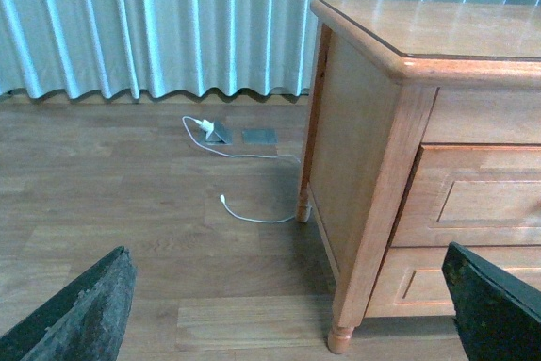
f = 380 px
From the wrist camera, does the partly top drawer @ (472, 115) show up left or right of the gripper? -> right
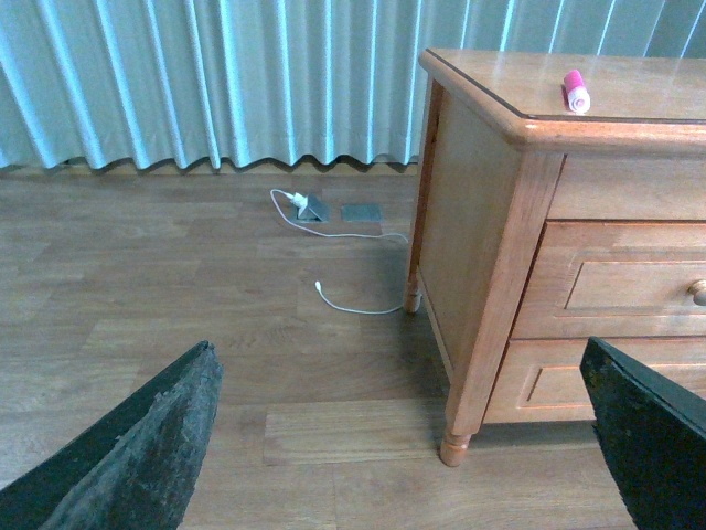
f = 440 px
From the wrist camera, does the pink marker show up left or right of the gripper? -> right
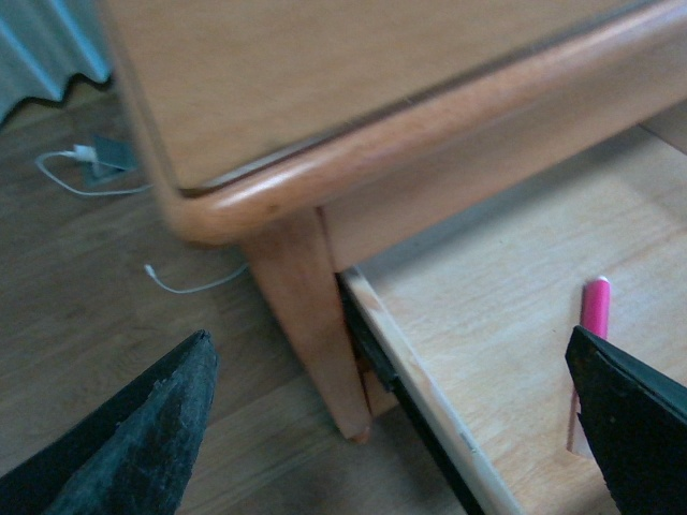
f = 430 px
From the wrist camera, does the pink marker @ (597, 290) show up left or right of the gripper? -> right
